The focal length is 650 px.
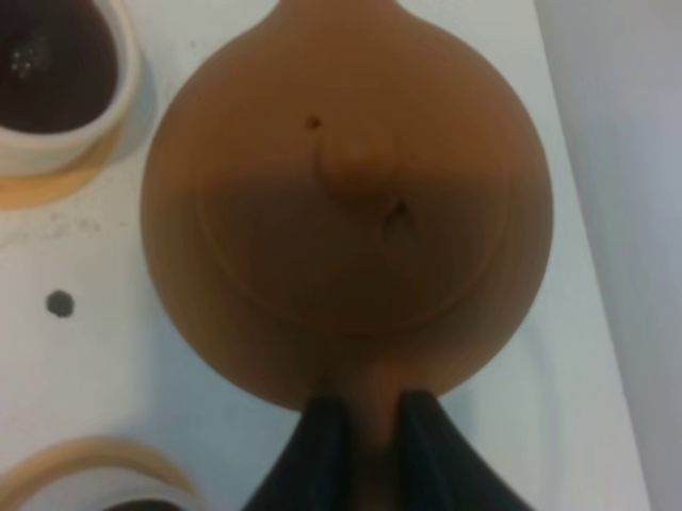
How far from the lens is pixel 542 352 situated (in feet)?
0.918

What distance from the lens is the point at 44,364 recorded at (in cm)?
18.6

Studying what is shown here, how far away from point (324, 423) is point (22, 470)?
0.120 m

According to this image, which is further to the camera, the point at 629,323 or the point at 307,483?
the point at 629,323

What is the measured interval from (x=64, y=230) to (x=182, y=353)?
0.052 m

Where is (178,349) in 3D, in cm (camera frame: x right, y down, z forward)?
(-5.2, 2.9, 20.7)

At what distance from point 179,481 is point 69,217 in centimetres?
8.8

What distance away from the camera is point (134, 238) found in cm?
20.0

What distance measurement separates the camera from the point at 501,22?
28.6cm

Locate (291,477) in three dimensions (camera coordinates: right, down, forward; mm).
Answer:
(-7, 29, 88)

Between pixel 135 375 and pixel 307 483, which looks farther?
pixel 135 375

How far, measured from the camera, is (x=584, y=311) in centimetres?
29.6

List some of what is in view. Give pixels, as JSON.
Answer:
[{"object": "tea", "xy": [47, 60]}, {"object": "brown teapot", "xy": [345, 202]}]

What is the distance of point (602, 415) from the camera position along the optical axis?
0.959 ft

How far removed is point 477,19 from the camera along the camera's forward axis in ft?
0.916

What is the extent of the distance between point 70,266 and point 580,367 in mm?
214

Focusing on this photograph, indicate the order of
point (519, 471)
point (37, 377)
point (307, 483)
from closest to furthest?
point (307, 483), point (37, 377), point (519, 471)

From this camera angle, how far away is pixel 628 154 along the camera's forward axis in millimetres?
316
